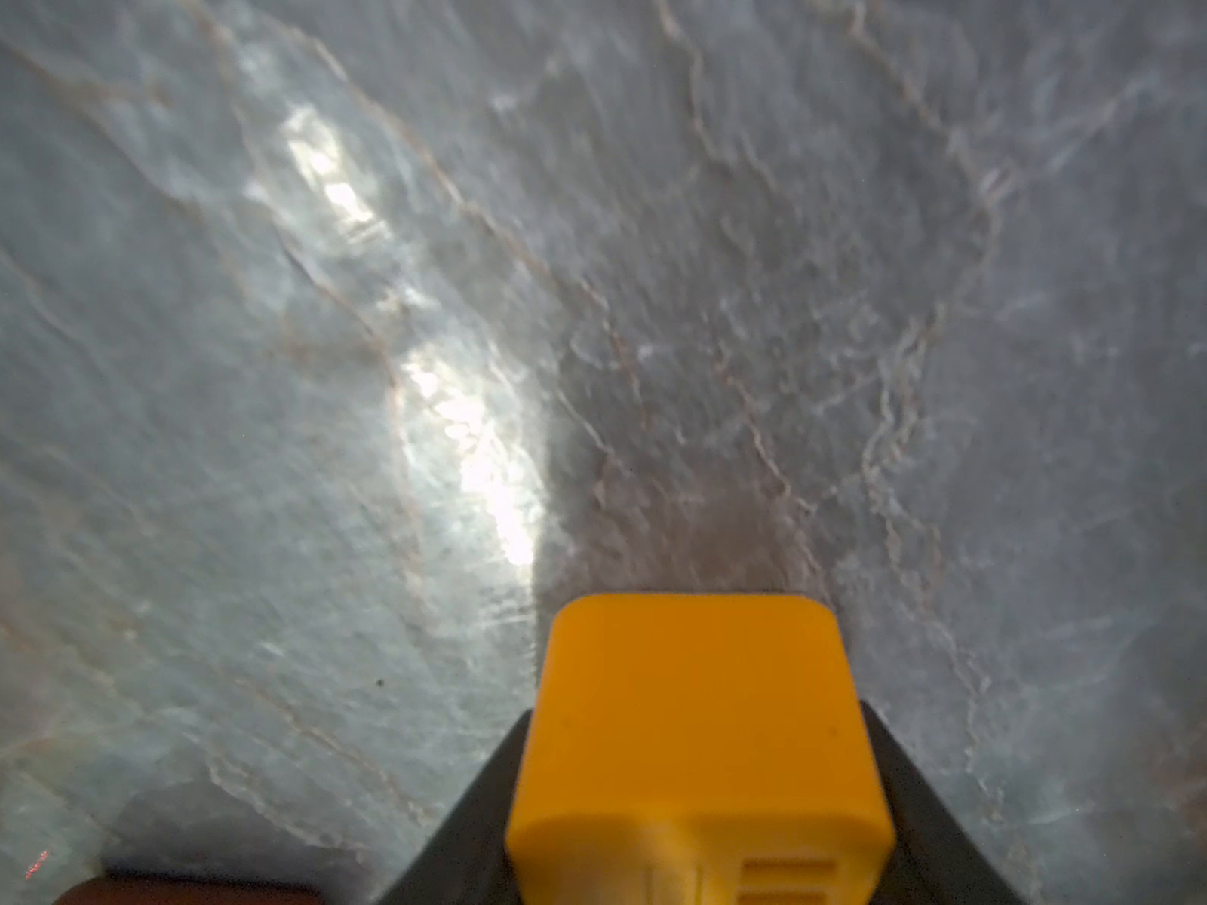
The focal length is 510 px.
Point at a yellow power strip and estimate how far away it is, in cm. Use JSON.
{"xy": [695, 688], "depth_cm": 7.1}
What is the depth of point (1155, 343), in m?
0.065
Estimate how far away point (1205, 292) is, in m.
0.062
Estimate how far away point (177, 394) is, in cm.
6.5
